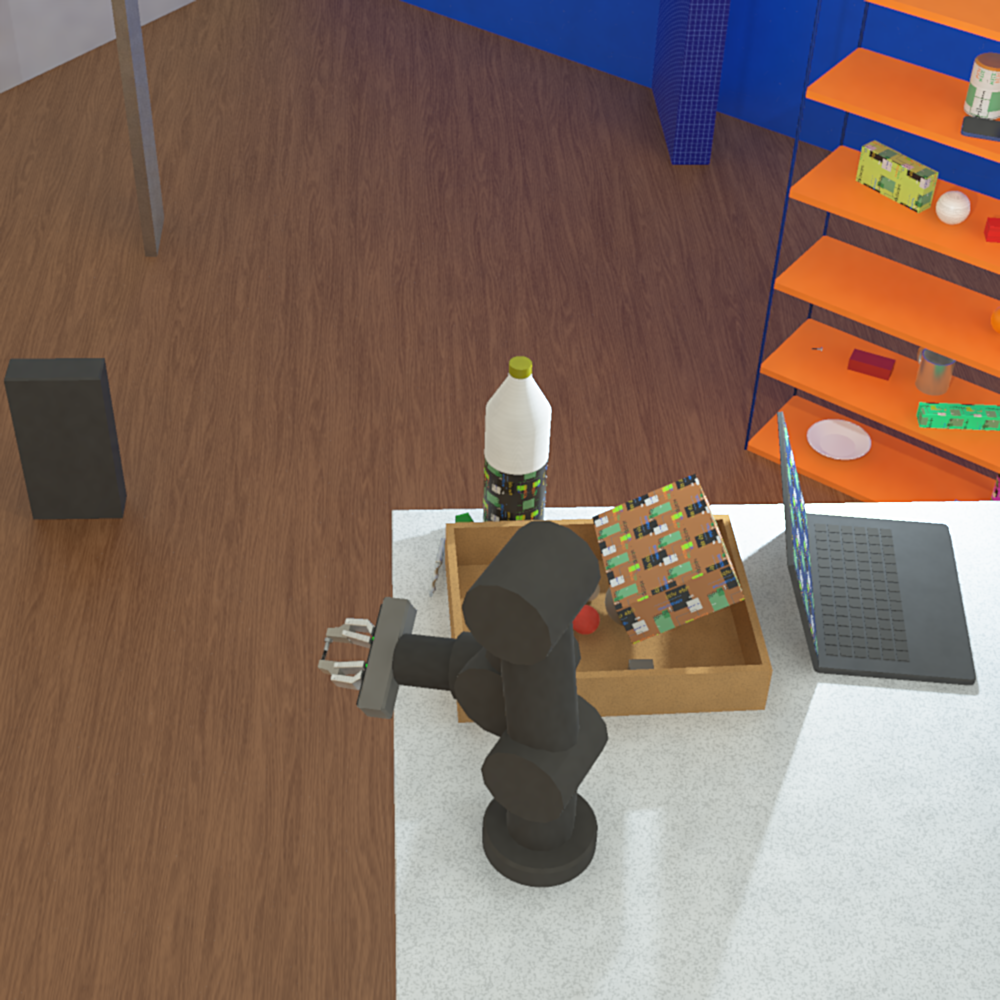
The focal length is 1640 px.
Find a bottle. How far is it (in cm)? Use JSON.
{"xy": [516, 448], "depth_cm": 221.4}
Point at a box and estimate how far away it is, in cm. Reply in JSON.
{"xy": [665, 559], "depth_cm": 211.1}
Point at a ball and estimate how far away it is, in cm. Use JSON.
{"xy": [586, 620], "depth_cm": 220.4}
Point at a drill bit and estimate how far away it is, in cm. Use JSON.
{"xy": [437, 566], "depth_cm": 231.4}
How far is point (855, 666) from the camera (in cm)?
218.8
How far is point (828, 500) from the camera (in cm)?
374.9
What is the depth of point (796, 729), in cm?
211.8
